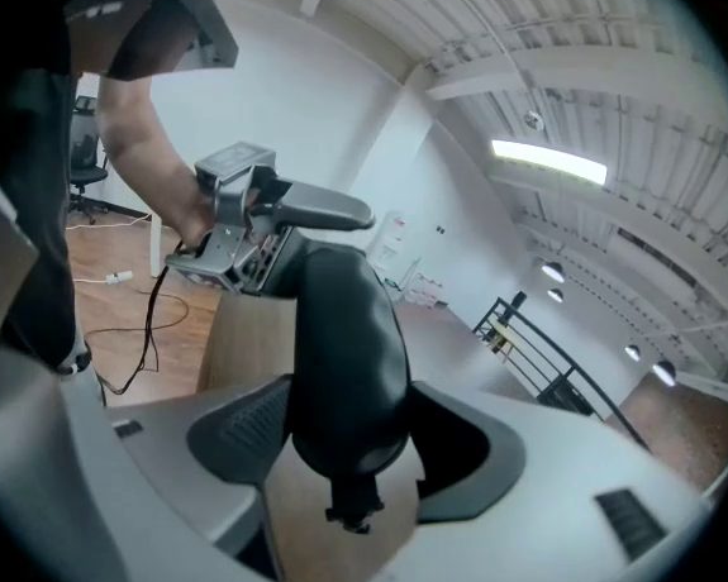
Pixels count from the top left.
<question>Quick one: depth of the point at [479, 223]?</question>
<answer>The point at [479, 223] appears at a camera distance of 3.344 m.</answer>
<question>Quick one: depth of the point at [191, 333]?</question>
<answer>The point at [191, 333] appears at a camera distance of 0.915 m.</answer>
<question>Quick one: depth of the point at [243, 356]?</question>
<answer>The point at [243, 356] appears at a camera distance of 0.280 m.</answer>
<question>Quick one: depth of the point at [229, 225]?</question>
<answer>The point at [229, 225] appears at a camera distance of 0.157 m.</answer>
<question>Quick one: depth of the point at [184, 291]?</question>
<answer>The point at [184, 291] appears at a camera distance of 1.094 m.</answer>
<question>Quick one: depth of the point at [364, 175]?</question>
<answer>The point at [364, 175] appears at a camera distance of 1.919 m.</answer>
<question>Any idea how far the point at [243, 356] is from the point at [229, 225]?</question>
<answer>Measured point to point, the point at [243, 356] and the point at [229, 225] are 0.225 m apart.</answer>
